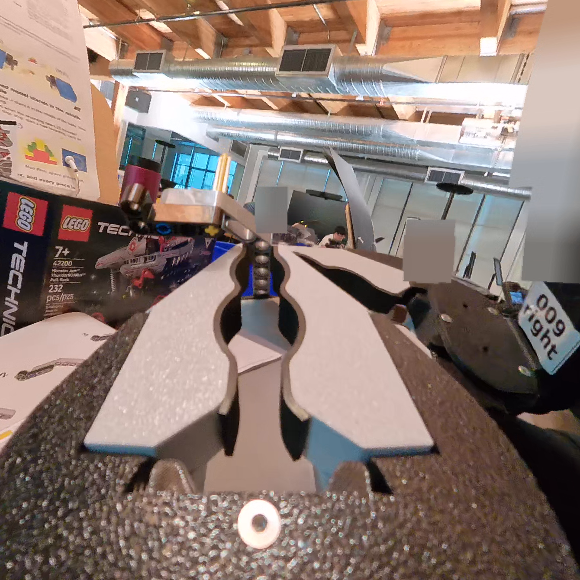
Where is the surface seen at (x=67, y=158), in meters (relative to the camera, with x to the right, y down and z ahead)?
(-0.283, -0.166, 0.413)

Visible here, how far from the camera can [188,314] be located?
0.310 ft

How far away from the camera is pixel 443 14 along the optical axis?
378.4 centimetres

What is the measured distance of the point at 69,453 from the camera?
0.06 meters

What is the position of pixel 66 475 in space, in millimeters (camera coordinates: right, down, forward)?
(-39, 32, 57)

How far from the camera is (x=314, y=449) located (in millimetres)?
72

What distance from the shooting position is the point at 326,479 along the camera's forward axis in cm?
7.7

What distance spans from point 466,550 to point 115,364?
0.07 metres

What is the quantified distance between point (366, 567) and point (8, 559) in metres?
0.05

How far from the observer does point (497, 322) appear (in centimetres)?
20.3

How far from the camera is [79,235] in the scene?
301mm

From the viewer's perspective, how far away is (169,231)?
0.379 ft

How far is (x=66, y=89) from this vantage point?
0.43 metres

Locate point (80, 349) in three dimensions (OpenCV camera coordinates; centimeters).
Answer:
(-16.5, 4.6, 25.8)
